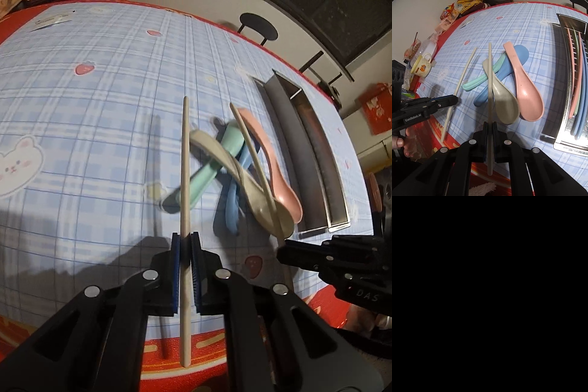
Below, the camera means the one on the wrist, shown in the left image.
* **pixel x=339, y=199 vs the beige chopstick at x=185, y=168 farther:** Pixel x=339, y=199.
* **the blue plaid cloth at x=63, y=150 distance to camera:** 12.5 cm.
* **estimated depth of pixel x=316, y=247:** 13.9 cm.
